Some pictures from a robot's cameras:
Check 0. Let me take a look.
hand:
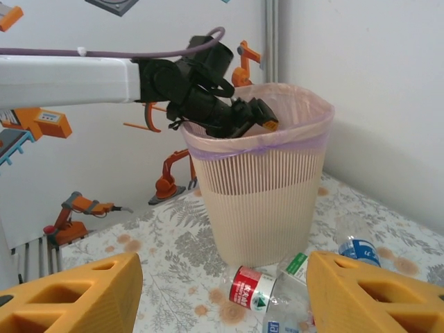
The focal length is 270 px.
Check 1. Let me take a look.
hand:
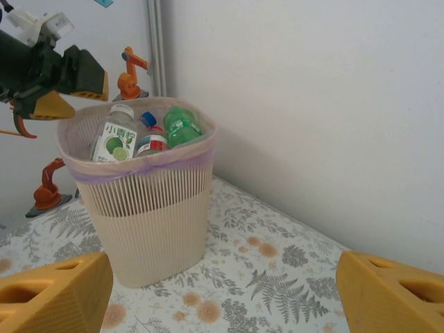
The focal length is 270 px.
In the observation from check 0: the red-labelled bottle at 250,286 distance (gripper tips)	15.3 inches.
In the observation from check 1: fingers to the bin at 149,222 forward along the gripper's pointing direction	11.3 inches.
